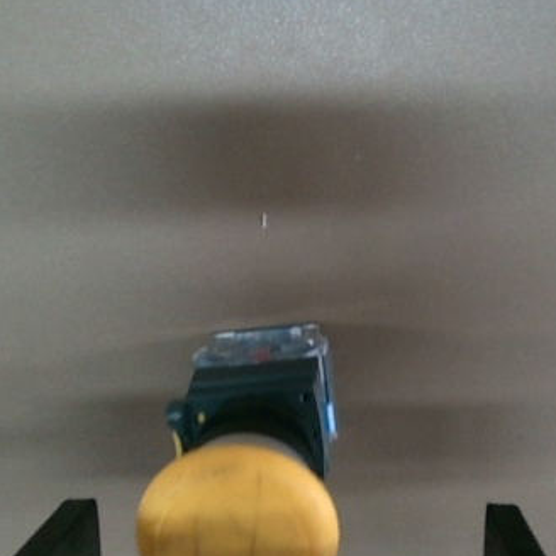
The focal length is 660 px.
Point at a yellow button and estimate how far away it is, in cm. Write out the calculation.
Pixel: (238, 521)
Edge pixels: (138, 533), (338, 533)
Size in the image = 338 - 138 = 200 px
Physical size ≈ 3.7 cm
Distance = focal length · physical size / size in the image = 660 · 3.7 / 200 = 12.2 cm
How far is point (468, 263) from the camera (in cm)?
19.0
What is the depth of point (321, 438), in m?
0.154
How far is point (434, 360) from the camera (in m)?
0.198
